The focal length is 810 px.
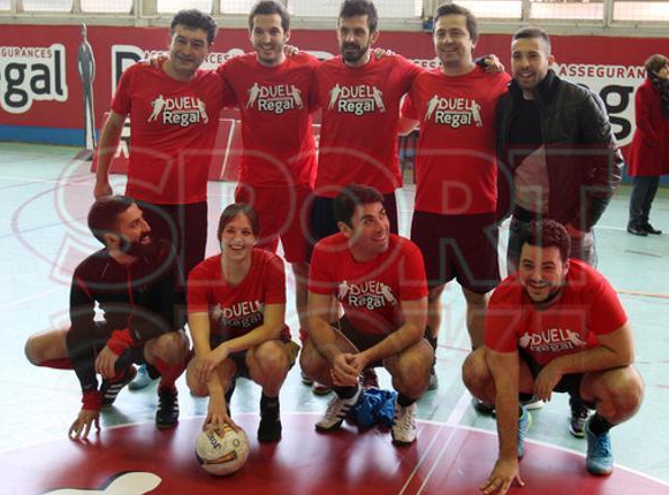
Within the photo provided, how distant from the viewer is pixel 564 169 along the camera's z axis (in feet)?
13.5

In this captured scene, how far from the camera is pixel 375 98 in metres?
4.61

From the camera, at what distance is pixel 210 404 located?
3.85 m

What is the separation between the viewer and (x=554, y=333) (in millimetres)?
3720

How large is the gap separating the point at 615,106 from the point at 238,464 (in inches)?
442

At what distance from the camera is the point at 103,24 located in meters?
16.2

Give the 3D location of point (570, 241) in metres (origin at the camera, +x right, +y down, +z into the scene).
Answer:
(1.14, -0.03, 3.92)

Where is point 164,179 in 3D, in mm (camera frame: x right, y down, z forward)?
(-1001, -403, 4757)

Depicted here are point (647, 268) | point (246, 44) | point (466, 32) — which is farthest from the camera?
point (246, 44)

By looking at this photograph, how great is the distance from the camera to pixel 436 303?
4702 mm

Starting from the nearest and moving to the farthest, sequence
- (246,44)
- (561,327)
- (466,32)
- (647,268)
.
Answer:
(561,327) → (466,32) → (647,268) → (246,44)

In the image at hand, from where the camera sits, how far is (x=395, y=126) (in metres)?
4.69

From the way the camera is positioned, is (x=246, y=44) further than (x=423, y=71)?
Yes

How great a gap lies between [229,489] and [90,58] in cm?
1406

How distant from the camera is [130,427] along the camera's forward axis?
14.0 ft

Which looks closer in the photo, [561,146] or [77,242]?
[561,146]

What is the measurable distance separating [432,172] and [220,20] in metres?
12.1

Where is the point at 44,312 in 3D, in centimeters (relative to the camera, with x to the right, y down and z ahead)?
(-217, 49, 606)

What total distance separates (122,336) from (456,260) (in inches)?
72.9

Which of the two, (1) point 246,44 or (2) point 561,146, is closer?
(2) point 561,146

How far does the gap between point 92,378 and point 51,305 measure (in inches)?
91.9

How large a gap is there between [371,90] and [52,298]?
10.8 ft

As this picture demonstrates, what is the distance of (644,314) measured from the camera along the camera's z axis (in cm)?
628
